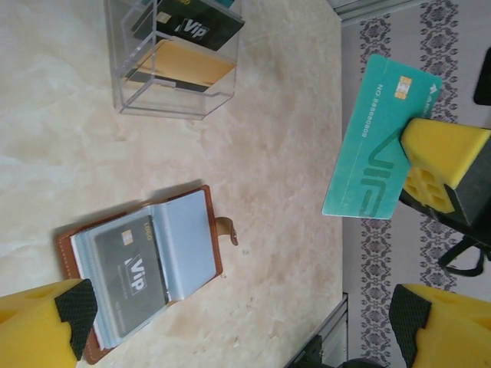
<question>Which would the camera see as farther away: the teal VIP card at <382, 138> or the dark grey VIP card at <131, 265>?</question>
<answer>the dark grey VIP card</answer>
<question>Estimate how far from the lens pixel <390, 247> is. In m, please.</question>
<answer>0.731 m</answer>
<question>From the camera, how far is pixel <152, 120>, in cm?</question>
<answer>27.6 cm</answer>
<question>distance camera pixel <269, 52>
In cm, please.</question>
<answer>45.0 cm</answer>
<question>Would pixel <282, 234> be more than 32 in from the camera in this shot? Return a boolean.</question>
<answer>false</answer>
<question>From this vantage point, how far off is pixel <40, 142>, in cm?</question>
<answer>20.0 cm</answer>
